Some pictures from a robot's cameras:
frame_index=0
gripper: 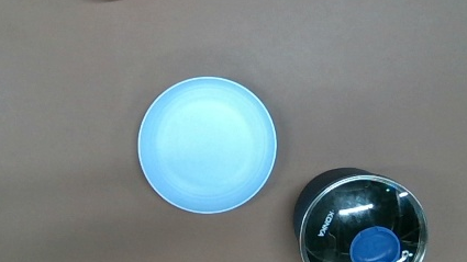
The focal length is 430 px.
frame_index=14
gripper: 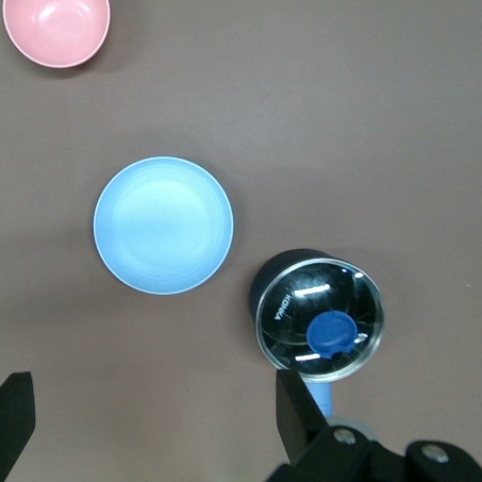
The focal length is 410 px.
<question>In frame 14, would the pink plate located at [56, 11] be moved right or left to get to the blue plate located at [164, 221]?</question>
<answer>right</answer>
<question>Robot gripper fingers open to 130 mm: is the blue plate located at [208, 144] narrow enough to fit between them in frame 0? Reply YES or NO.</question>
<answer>NO</answer>
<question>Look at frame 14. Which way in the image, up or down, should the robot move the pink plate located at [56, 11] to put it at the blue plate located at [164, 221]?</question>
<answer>down</answer>
